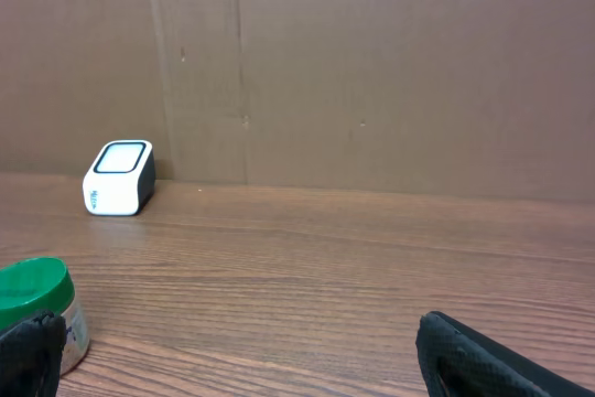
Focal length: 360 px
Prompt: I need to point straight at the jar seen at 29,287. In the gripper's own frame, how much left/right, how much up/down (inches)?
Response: Left by 7 in; down by 4 in

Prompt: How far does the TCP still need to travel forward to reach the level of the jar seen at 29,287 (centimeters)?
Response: Approximately 15 cm

